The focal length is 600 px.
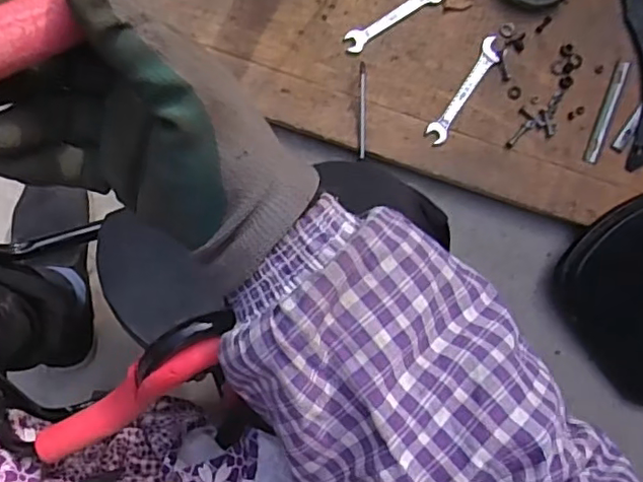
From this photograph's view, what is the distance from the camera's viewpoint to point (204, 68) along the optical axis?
0.792 feet

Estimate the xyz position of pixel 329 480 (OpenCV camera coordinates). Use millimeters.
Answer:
(3, 113, 278)

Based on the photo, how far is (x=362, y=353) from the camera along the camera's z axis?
25.6 centimetres

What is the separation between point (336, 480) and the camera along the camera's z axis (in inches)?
10.85

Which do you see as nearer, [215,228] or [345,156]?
[215,228]

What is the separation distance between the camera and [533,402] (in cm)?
26.4

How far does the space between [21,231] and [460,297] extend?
24.57 inches

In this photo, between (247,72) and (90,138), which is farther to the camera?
(247,72)

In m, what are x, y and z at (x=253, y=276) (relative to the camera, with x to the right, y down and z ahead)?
(-0.032, 0.017, 0.276)

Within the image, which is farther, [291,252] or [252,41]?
[252,41]

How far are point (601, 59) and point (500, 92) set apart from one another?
14.8 cm

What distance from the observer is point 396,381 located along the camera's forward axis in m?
0.258

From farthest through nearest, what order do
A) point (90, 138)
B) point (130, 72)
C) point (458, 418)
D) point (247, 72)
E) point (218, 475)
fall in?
point (247, 72)
point (218, 475)
point (90, 138)
point (458, 418)
point (130, 72)

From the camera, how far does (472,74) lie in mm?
825

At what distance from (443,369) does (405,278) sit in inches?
1.70

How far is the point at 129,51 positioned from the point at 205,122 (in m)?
0.038

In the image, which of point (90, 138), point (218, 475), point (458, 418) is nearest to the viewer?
point (458, 418)

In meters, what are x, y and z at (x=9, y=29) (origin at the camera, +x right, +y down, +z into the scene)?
(-0.120, -0.080, 0.226)

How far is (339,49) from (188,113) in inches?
23.66

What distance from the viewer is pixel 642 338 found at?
858mm

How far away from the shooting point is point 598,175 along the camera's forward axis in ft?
2.761

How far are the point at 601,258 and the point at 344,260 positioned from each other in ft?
2.175

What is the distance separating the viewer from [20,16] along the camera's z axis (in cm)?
22.8
